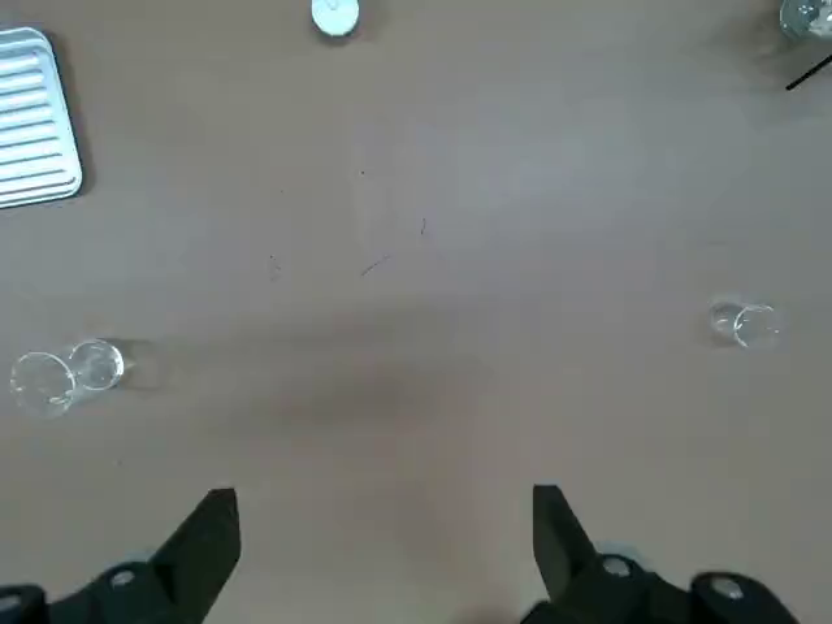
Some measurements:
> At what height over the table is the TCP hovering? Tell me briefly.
The tool tip's height over the table is 482 mm.
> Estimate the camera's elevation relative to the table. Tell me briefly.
The camera is 626 mm above the table.
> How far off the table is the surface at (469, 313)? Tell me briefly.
The surface at (469, 313) is 0 mm above the table.
